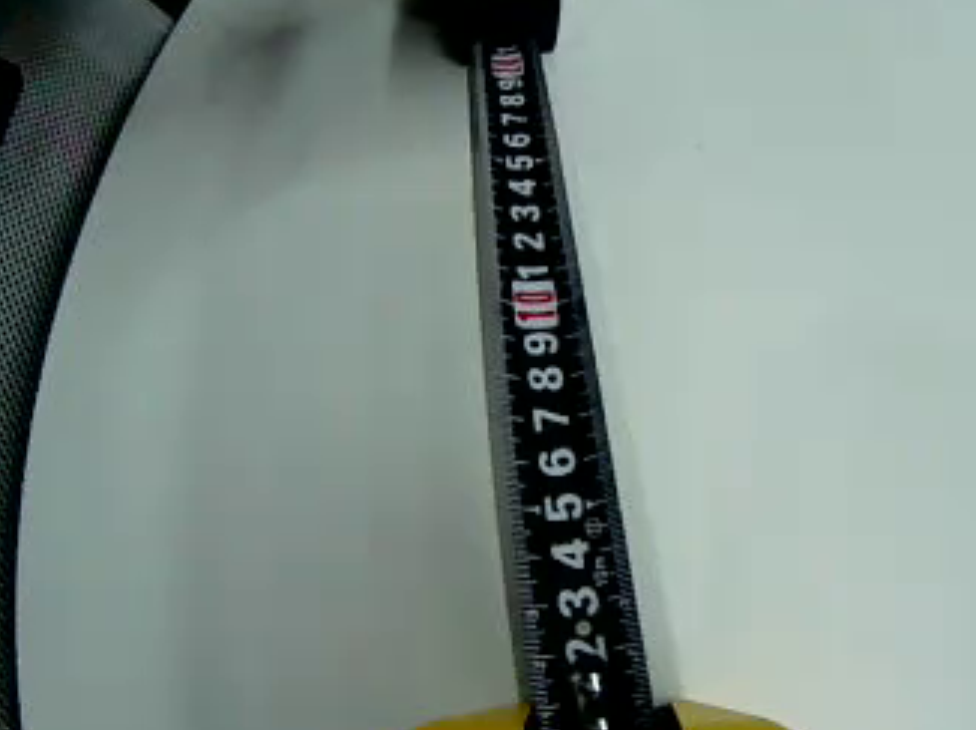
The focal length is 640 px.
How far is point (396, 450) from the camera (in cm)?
15.3
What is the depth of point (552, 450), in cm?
13.5
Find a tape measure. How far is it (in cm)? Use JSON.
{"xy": [564, 534], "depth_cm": 12.8}
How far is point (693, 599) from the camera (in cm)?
13.5
